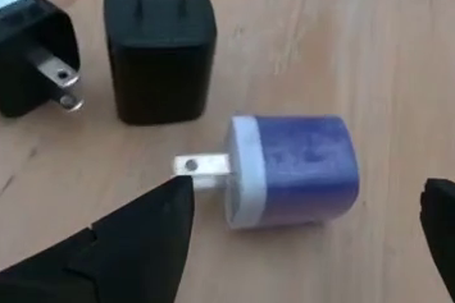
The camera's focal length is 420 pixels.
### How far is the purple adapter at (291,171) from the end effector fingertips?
7 mm.

